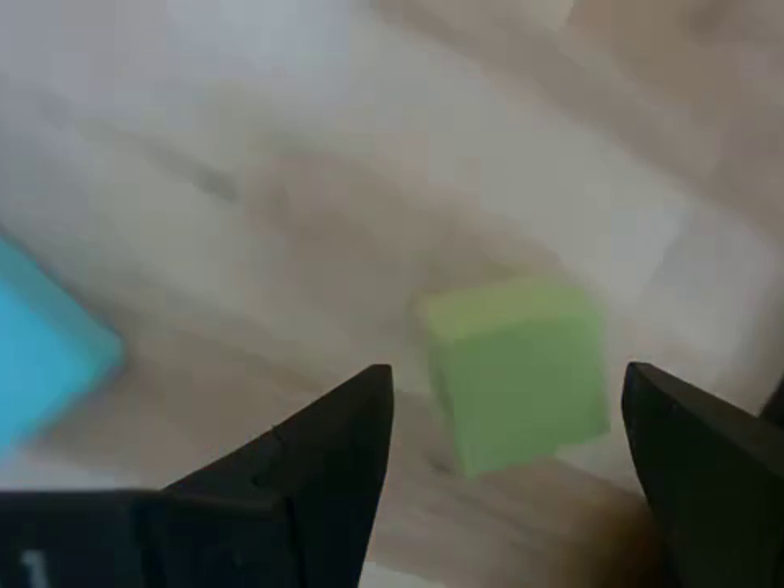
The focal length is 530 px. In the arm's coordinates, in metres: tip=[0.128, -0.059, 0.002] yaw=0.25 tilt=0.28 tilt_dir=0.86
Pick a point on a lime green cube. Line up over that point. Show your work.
Lime green cube: at (515, 374)
Where the gripper would land: (513, 388)
Offset right in the image: about -0.005 m
Offset up in the image: about 0.009 m
Image right, in the arm's axes = (cos(yaw), sin(yaw)) = (cos(0.25), sin(0.25)) = (0.969, 0.247)
Image up, in the arm's axes = (-sin(yaw), cos(yaw)) = (-0.247, 0.969)
Move = offset right * image right + offset up * image up = -0.005 * (0.969, 0.247) + 0.009 * (-0.247, 0.969) = (-0.007, 0.007) m
New position = tip + move = (0.128, -0.059) + (-0.007, 0.007) = (0.121, -0.052) m
Distance to move = sqrt((-0.007)^2 + 0.007^2) = 0.010 m
Lined up before the move (within 0.02 m)? 0.010 < 0.02, so yes
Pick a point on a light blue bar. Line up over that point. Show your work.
Light blue bar: at (5, 342)
Where the gripper would land: (513, 388)
Offset right in the image: about -0.087 m
Offset up in the image: about 0.017 m
Image right, in the arm's axes = (cos(yaw), sin(yaw)) = (cos(0.25), sin(0.25)) = (0.969, 0.247)
Image up, in the arm's axes = (-sin(yaw), cos(yaw)) = (-0.247, 0.969)
Move = offset right * image right + offset up * image up = -0.087 * (0.969, 0.247) + 0.017 * (-0.247, 0.969) = (-0.089, -0.005) m
New position = tip + move = (0.128, -0.059) + (-0.089, -0.005) = (0.039, -0.064) m
Distance to move = sqrt((-0.089)^2 + (-0.005)^2) = 0.089 m
Lined up before the move (within 0.02 m)? 0.089 >= 0.02, so no
